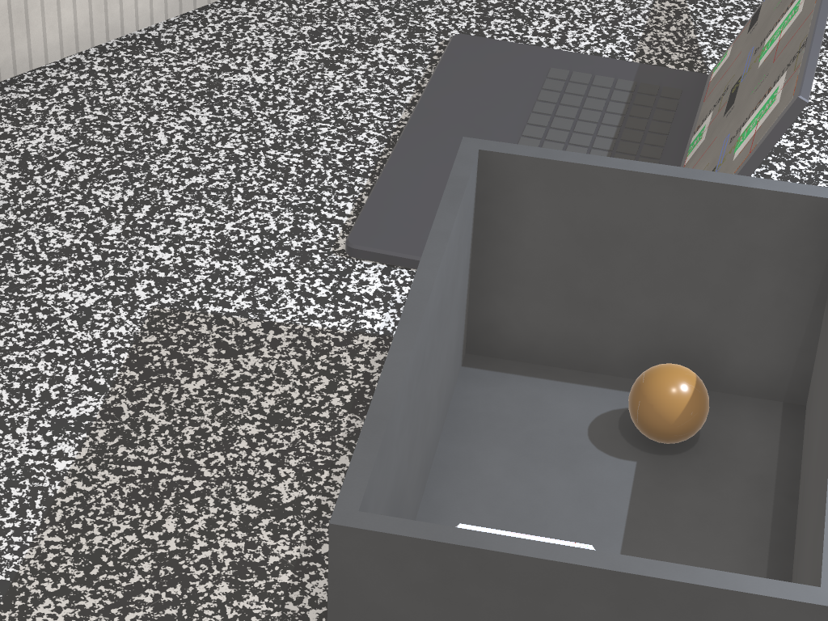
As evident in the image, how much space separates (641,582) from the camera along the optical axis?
1047mm

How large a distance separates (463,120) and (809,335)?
0.41 m

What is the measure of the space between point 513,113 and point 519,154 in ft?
1.14

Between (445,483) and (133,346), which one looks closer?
(445,483)

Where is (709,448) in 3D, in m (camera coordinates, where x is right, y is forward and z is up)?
(0.195, 1.382, -0.091)

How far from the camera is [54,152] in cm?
164.4

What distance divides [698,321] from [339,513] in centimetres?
41.0

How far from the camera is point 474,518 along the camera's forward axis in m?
1.32

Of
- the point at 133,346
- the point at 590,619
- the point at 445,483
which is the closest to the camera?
the point at 590,619

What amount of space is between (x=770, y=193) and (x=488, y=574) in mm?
386

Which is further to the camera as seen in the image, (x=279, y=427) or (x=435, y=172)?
(x=435, y=172)

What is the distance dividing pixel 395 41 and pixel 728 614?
86.5cm

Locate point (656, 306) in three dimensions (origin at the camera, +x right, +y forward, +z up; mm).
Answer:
(162, 1398, 3)

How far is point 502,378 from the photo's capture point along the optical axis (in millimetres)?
1433

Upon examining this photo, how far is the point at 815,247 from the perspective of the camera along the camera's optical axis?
4.418ft

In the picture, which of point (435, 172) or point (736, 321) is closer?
point (736, 321)

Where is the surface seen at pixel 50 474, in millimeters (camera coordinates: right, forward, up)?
(-232, 1342, -105)

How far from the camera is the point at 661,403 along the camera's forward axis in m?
1.35

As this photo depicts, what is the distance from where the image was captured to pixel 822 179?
1.66 metres

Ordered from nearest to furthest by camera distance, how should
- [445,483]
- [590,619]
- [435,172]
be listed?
[590,619] → [445,483] → [435,172]

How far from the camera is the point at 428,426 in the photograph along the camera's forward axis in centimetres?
130.8

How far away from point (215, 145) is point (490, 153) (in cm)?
37.1

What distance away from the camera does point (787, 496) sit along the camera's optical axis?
1.35 meters
